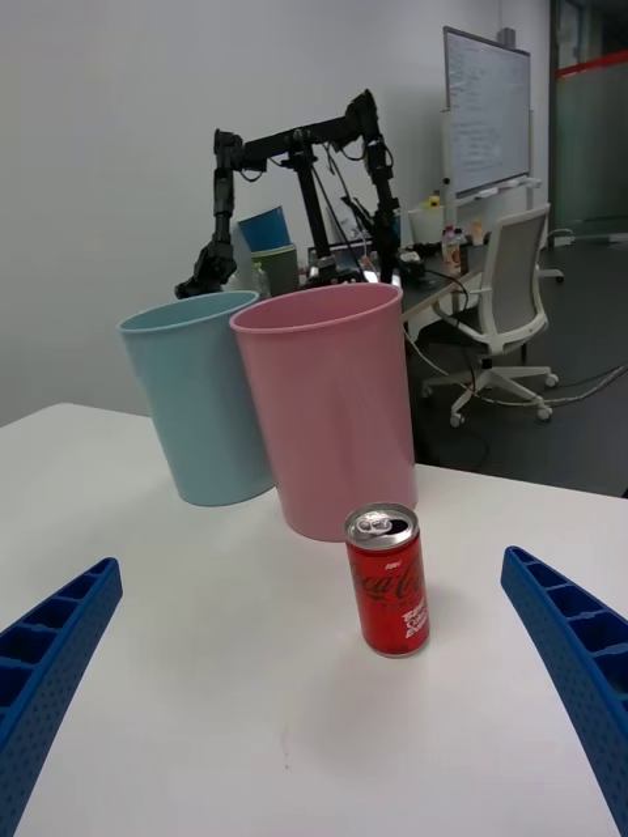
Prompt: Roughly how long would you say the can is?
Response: 4.4in

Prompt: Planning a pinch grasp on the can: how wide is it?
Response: 1.9in

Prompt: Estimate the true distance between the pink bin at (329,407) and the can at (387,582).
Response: 6.4in

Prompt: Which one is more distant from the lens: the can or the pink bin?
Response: the pink bin

